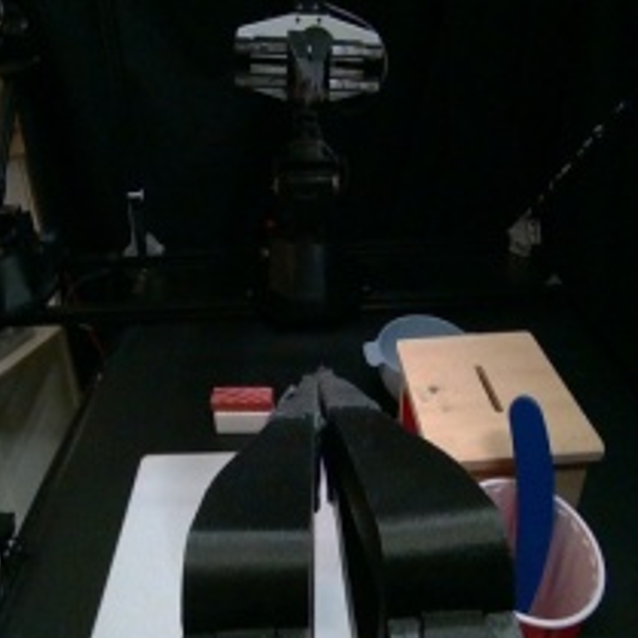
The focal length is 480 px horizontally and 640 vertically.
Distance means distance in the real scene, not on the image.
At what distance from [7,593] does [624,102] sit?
2.988 feet

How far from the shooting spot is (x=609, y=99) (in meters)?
0.769

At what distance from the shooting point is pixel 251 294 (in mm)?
804

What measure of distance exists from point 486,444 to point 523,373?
0.100 m

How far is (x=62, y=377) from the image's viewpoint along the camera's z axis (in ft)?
4.148

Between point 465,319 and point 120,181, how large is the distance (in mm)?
676

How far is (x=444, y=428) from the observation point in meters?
0.427

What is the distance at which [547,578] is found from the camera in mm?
366

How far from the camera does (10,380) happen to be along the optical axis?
42.88 inches

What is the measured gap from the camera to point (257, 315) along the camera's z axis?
761 millimetres

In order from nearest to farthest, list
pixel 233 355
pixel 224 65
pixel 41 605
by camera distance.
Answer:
pixel 41 605 < pixel 233 355 < pixel 224 65

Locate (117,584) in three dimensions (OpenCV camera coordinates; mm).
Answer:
(-188, 186, 429)

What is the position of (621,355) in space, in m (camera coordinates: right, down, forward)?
(0.435, 0.040, 0.702)

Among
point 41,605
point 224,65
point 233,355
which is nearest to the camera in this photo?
point 41,605

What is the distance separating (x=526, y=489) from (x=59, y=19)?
36.01 inches

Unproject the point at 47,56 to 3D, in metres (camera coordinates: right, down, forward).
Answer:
(-0.489, -0.354, 0.843)

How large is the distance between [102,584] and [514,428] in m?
0.377

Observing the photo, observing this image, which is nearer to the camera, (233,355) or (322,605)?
(322,605)

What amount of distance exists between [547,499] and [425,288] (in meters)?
0.496

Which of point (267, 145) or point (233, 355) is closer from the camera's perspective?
point (233, 355)

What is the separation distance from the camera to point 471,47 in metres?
0.876

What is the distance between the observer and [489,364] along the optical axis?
49.5 centimetres

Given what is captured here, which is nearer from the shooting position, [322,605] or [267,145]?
[322,605]
